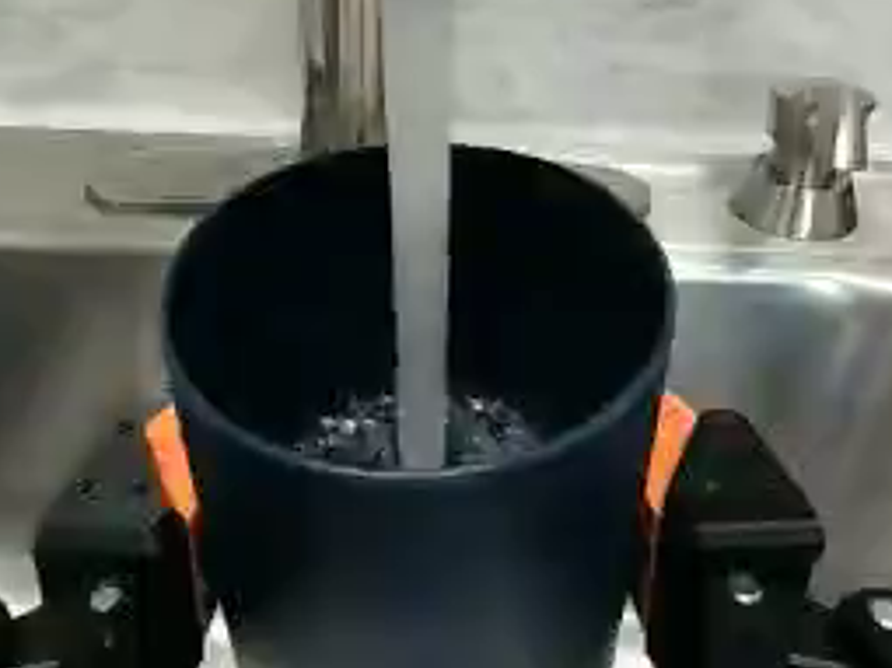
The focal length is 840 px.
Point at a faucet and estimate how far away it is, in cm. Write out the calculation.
Location: (792, 197)
Edge pixels: (789, 235), (817, 80)
Size in the image = √((817 - 789)² + (235 - 80)²) = 158 px
True size ≈ 6.6 cm
Distance = focal length · true size / size in the image = 840 · 6.6 / 158 = 35.1 cm
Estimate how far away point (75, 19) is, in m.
0.45
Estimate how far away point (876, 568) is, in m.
0.35
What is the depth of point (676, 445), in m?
0.14
